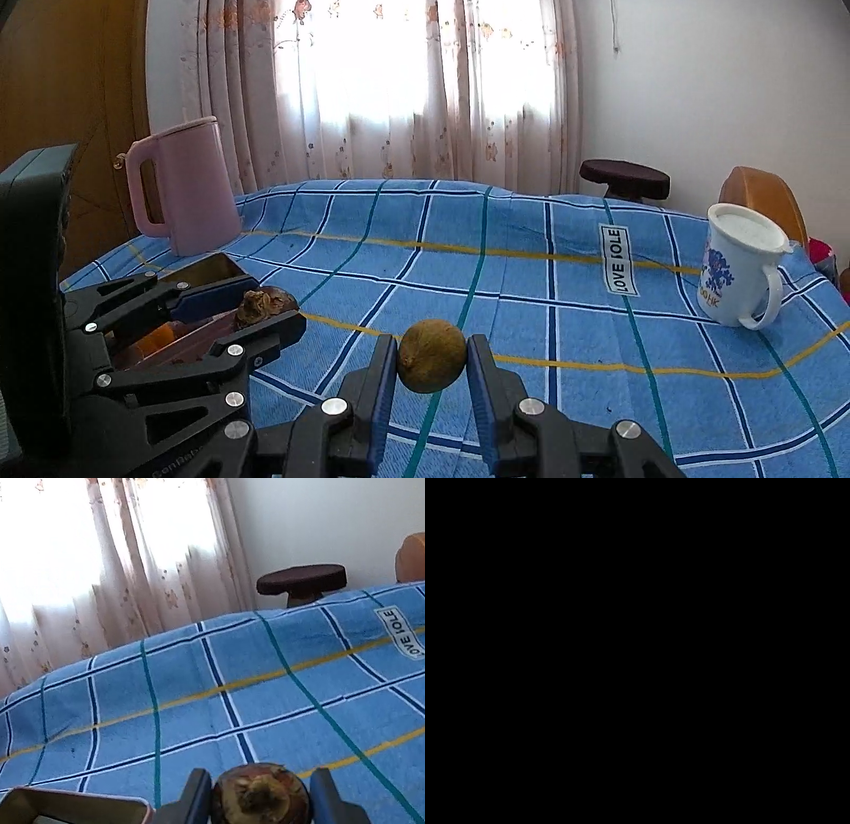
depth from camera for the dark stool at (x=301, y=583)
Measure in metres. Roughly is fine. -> Approximately 2.0 meters.
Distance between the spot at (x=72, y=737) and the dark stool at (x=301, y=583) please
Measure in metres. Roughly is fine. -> Approximately 1.8 meters.
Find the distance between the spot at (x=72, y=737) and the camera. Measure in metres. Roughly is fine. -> Approximately 0.3 meters.
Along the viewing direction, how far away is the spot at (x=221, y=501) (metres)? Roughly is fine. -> Approximately 2.2 meters.
